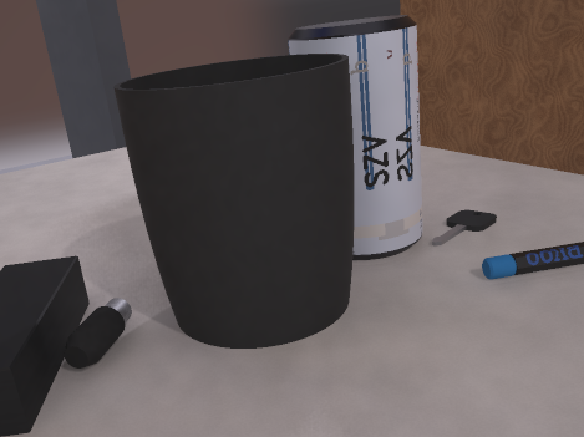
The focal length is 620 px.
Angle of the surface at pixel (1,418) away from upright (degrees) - 0°
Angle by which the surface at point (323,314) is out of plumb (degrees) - 9°
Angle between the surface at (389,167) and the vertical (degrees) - 0°
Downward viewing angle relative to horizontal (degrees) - 19°
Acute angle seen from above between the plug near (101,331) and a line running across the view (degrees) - 80°
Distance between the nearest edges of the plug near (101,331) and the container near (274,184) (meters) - 0.019 m
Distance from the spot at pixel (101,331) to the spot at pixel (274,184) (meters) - 0.101 m
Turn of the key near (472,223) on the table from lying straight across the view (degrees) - 47°
